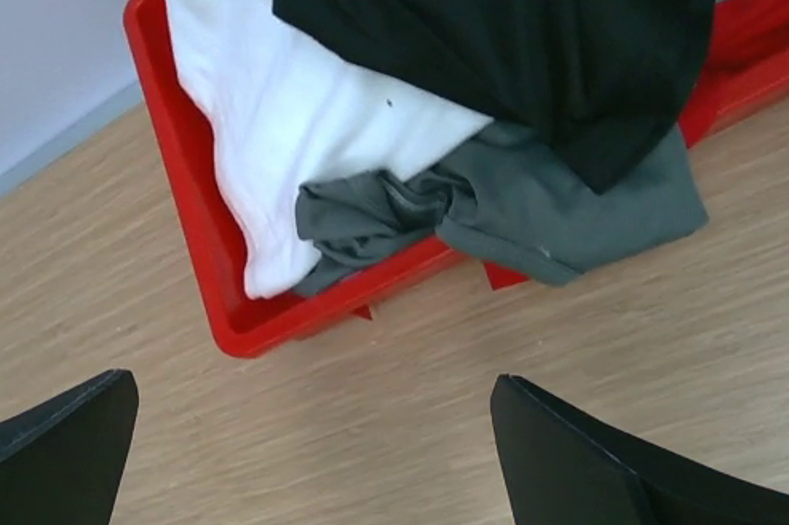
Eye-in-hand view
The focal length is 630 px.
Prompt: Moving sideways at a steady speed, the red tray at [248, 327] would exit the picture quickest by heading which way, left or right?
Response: left

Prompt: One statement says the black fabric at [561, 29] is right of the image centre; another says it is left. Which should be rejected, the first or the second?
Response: the second

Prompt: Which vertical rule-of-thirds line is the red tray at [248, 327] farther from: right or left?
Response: right

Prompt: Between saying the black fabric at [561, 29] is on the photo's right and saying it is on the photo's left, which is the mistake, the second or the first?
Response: the second

